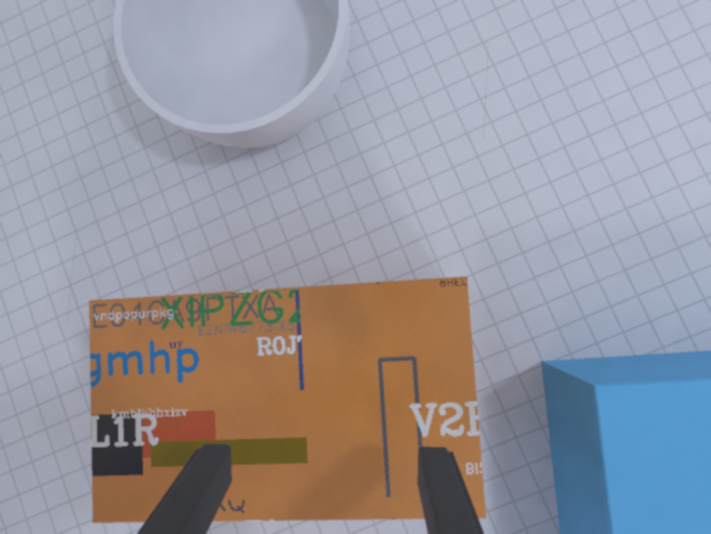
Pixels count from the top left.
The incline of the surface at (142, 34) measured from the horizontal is 83 degrees.
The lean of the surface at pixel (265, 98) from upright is 90 degrees.
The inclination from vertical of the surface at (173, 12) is 16 degrees.
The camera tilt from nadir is 7 degrees.
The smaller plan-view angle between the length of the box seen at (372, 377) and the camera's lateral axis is 3 degrees.
